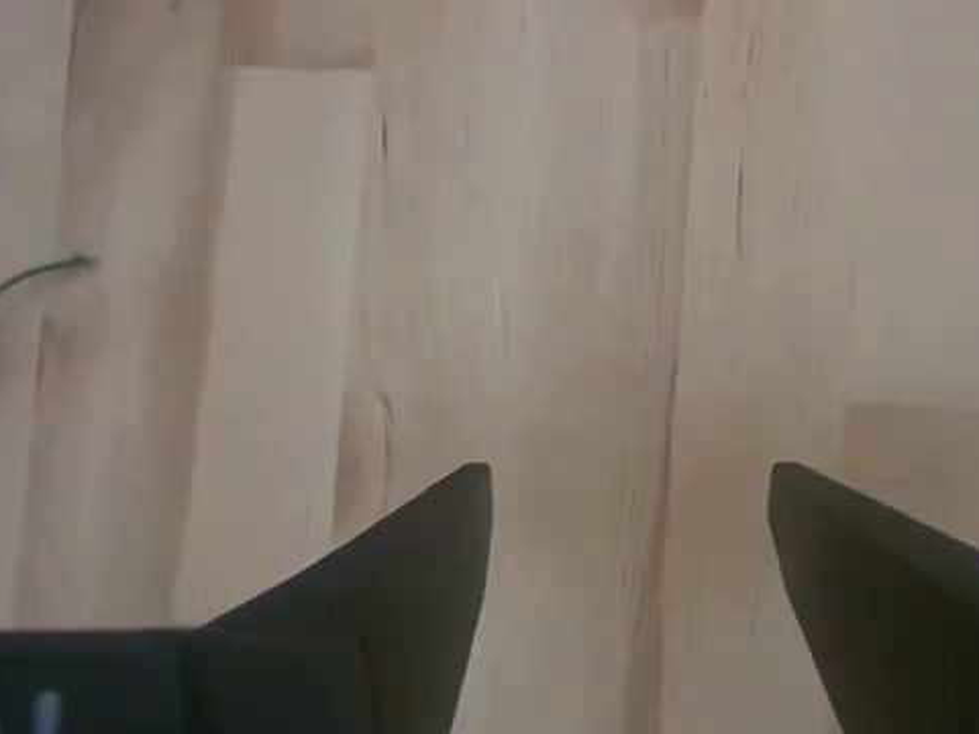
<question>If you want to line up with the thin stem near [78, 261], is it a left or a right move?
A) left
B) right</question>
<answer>A) left</answer>
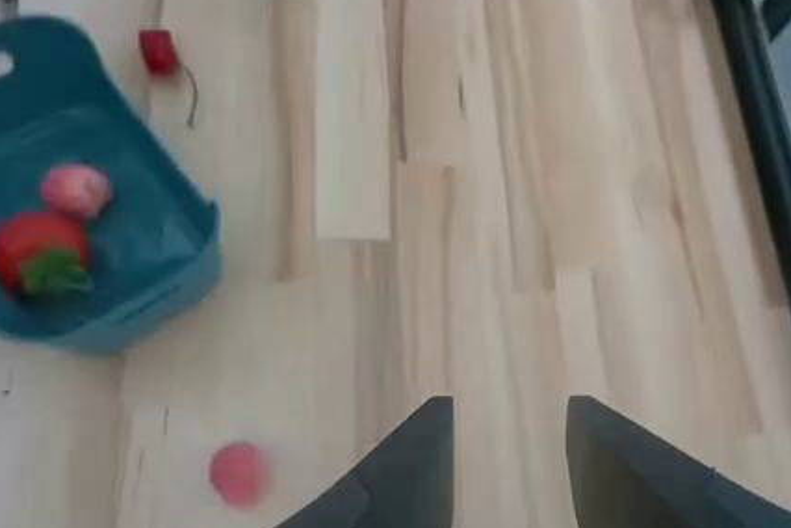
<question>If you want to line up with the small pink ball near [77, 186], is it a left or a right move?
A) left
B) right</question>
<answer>A) left</answer>
